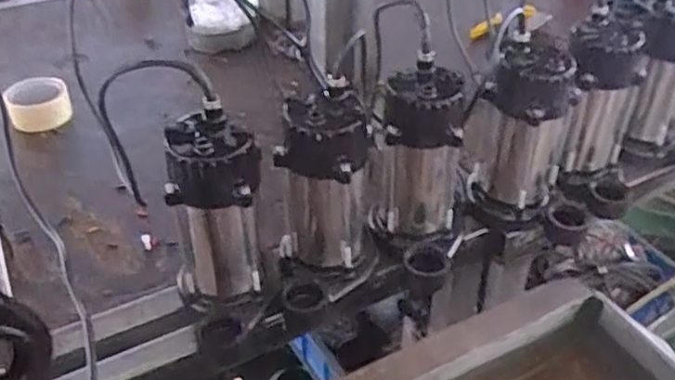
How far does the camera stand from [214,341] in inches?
30.00

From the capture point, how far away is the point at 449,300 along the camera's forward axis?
3.223 feet

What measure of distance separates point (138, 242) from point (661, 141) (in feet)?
2.401

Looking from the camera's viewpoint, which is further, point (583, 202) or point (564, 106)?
point (583, 202)

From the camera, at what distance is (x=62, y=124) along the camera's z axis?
3.425ft

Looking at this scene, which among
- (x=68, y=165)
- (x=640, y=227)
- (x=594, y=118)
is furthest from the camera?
(x=640, y=227)

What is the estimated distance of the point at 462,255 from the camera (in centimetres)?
92.9

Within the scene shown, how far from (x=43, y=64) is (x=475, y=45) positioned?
761mm

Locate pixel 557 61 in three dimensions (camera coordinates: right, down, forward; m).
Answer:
(0.246, -0.143, 0.764)

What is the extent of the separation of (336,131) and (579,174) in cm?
40.5

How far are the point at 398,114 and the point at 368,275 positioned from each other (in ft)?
0.639

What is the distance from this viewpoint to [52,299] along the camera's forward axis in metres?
0.826

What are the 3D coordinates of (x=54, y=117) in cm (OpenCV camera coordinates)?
(-42.5, -10.9, 104.5)

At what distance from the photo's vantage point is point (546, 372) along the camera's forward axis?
821 mm

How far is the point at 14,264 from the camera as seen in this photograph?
0.817 metres

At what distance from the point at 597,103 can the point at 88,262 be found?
26.11 inches

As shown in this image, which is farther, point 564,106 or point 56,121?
point 56,121

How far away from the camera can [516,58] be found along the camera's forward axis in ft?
2.535

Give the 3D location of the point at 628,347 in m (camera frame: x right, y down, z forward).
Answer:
(0.333, 0.180, 0.787)

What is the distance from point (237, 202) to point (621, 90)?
0.507m

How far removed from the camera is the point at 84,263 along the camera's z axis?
84.8 cm

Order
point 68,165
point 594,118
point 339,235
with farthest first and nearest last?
1. point 68,165
2. point 594,118
3. point 339,235
